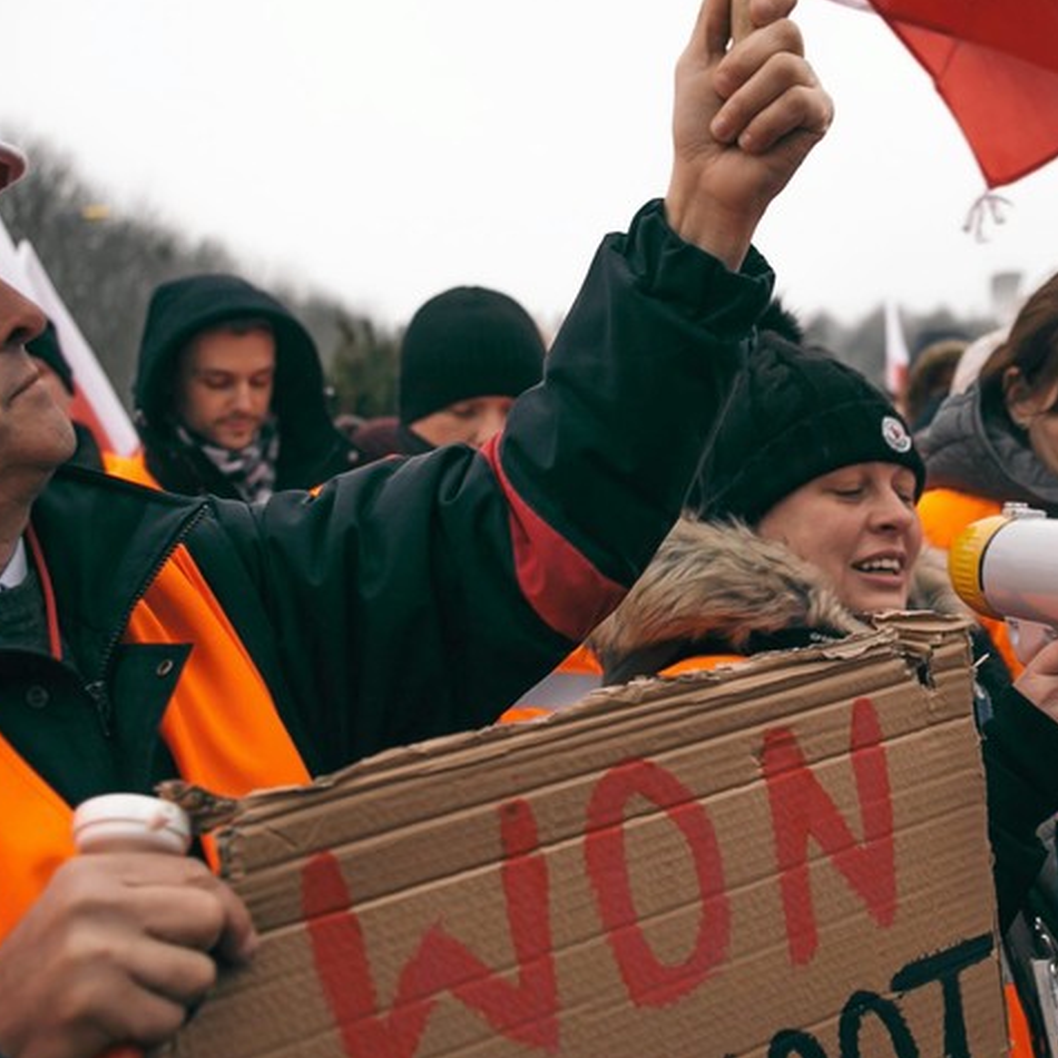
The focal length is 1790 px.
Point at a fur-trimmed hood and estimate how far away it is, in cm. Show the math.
Pixel: (733, 602)
Edge pixels: (593, 631), (943, 575)
Size in the image = √((943 − 593)² + (631 − 575)²) = 354 px
Physical size ≈ 31.0 cm
Depth = focal length × physical size / size in the image = 1790 × 31.0 / 354 = 156.8 cm
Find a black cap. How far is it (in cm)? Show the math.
Pixel: (794, 430)
Edge pixels: (693, 477), (885, 393)
Size in the image = √((885 − 693)² + (477 − 393)²) = 210 px
Physical size ≈ 22.6 cm
Depth = focal length × physical size / size in the image = 1790 × 22.6 / 210 = 192.6 cm
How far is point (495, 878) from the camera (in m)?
1.103
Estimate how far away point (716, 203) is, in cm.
132.6
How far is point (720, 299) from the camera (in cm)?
134.7
